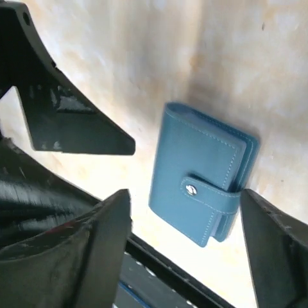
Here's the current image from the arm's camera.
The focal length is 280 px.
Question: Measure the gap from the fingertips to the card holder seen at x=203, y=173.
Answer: Roughly 0.060 meters

